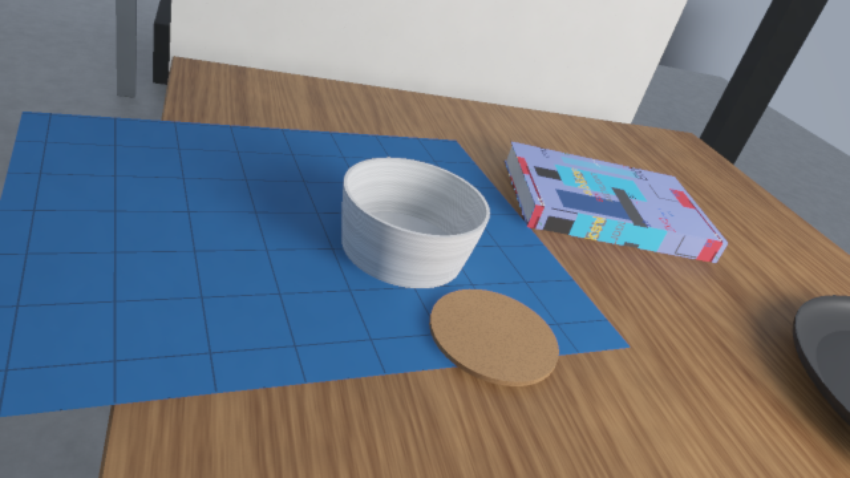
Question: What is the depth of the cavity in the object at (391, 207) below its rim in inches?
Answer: 1.8 inches.

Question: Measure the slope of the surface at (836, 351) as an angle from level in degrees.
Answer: 0 degrees.

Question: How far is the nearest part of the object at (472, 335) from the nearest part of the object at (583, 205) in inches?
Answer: 4.9 inches.

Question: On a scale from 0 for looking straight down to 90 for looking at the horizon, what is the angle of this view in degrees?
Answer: 58 degrees.

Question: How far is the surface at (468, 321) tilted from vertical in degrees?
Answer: 90 degrees.

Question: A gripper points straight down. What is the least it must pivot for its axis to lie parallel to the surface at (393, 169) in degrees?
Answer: 6 degrees.

